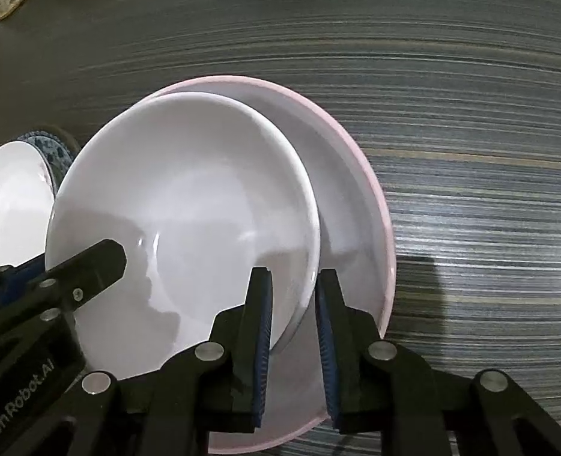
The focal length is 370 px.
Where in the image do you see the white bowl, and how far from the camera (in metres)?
[182,197], 0.175 metres

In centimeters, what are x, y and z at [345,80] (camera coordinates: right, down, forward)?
(3.9, -8.9, 21.1)

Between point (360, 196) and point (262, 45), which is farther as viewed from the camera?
point (262, 45)

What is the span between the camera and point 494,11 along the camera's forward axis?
0.612ft

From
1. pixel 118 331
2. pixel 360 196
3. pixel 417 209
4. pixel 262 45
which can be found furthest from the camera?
pixel 262 45

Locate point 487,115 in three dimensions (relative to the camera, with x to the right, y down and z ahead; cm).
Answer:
(11.9, -6.2, 18.4)

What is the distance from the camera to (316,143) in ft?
0.443

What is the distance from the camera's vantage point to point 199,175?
0.551ft

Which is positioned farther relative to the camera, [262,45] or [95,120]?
[95,120]

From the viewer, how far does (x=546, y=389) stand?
157mm

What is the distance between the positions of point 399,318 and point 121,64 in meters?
0.278

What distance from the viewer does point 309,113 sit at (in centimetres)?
12.9

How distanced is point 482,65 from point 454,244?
111 millimetres

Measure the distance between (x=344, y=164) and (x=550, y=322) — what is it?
0.151 meters

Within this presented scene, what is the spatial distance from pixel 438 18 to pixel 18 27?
1.596 feet

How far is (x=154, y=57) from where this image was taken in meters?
0.257

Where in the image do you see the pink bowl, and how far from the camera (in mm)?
(368, 197), 125 mm

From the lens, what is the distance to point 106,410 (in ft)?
0.208

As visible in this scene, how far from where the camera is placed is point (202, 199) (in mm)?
174
